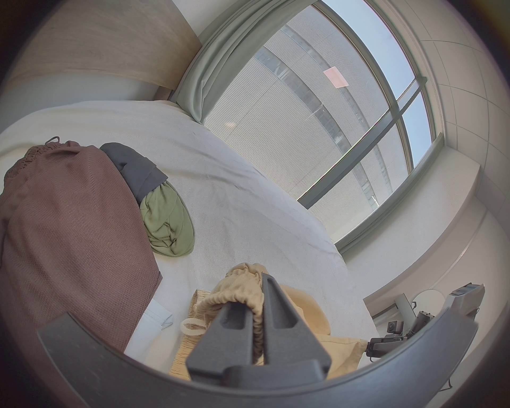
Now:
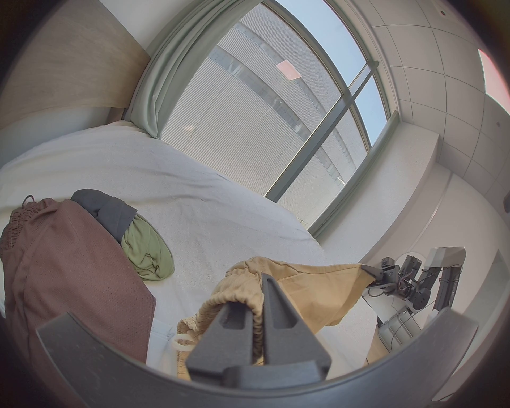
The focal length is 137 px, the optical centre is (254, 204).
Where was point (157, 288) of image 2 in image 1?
[168, 265]
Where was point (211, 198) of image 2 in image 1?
[246, 188]
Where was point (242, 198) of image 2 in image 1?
[275, 196]
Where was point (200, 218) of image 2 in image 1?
[232, 203]
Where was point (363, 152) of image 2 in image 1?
[404, 173]
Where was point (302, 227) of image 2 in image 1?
[330, 240]
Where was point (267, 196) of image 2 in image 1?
[299, 201]
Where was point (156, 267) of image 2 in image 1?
[173, 240]
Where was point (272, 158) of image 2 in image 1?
[312, 163]
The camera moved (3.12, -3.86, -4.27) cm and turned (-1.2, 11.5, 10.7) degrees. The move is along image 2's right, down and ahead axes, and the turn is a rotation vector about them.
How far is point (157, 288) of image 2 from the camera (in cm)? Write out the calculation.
In image 1: (168, 265)
Lens distortion: too large to triangulate
Estimated depth ≈ 20.1 cm
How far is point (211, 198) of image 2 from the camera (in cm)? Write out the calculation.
In image 1: (246, 188)
Lens distortion: small
With the camera's turn undone = (246, 188) rotated by (1.2, -11.5, -10.7) degrees = (215, 189)
Shift in y = 189 − 198 = -9 px, too small to triangulate
Estimated depth ≈ 64.9 cm
